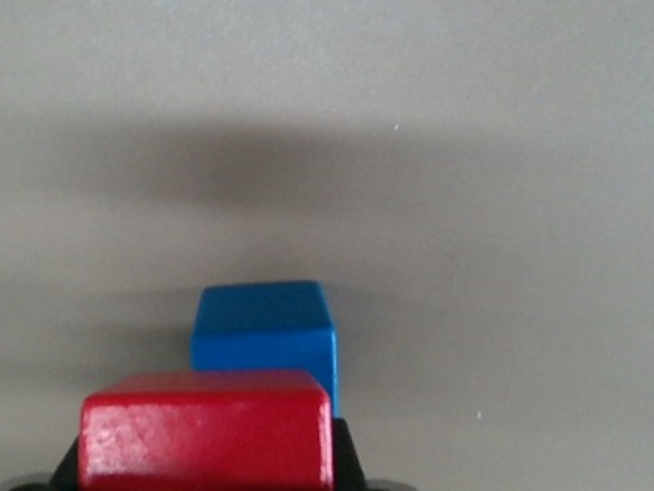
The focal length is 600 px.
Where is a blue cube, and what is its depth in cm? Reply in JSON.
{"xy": [262, 334], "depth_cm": 20.4}
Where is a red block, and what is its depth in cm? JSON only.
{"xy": [204, 477], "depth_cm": 12.0}
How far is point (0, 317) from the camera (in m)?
0.25
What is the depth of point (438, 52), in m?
0.23
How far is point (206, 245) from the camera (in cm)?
24.3
